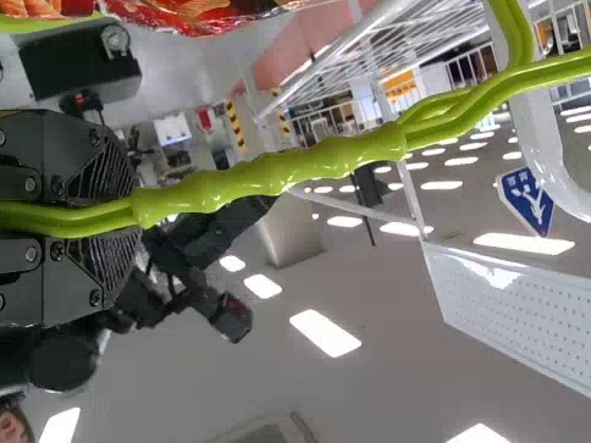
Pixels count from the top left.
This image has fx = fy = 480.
distance the spot at (x=86, y=220) and the green handles seen at (x=280, y=171)
A rough figure will do. Write numbers in words. six centimetres
What is the distance between the camera and the spot at (x=7, y=134)? A rough figure will do. Write numbers in words. fourteen centimetres
what depth is the spot at (x=86, y=220) at
A rough figure will do. Write numbers in words. fifteen centimetres
